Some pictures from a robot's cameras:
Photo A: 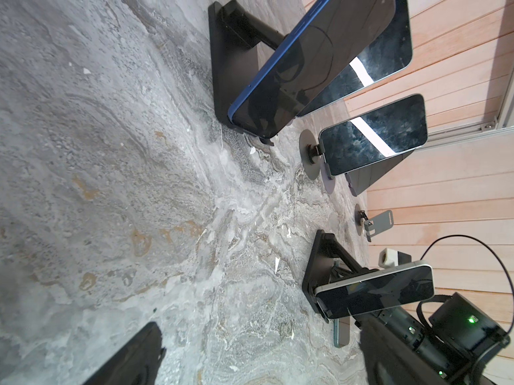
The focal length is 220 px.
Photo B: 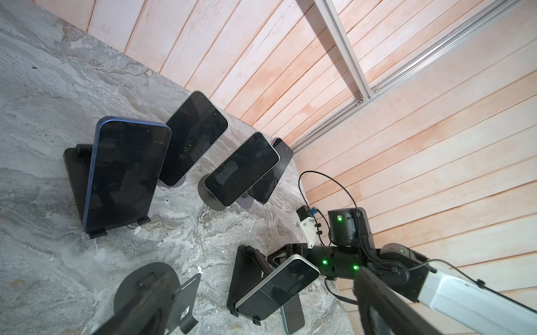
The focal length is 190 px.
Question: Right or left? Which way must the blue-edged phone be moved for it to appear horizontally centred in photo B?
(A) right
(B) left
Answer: (A) right

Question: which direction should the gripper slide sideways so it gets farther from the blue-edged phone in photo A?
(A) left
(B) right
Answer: (A) left

